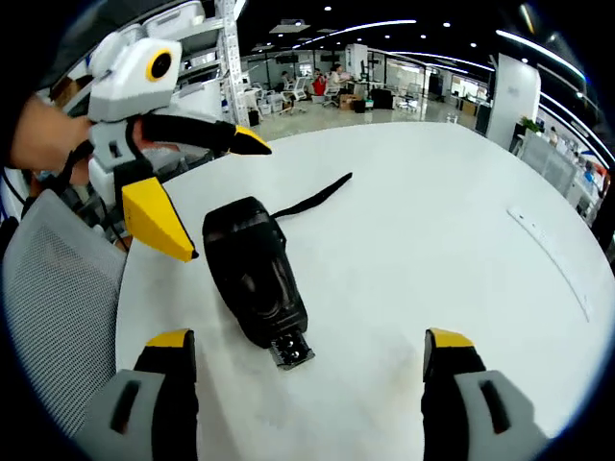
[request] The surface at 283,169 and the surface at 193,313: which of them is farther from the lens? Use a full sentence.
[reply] In this photo, of the surface at 283,169 and the surface at 193,313, the more distant one is the surface at 283,169.
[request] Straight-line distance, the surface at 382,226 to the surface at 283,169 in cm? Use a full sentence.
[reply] The segment joining the surface at 382,226 and the surface at 283,169 has a length of 19.7 centimeters.
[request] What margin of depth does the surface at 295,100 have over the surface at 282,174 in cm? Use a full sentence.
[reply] Relative to the surface at 282,174, the surface at 295,100 is further back by 334.9 centimeters.
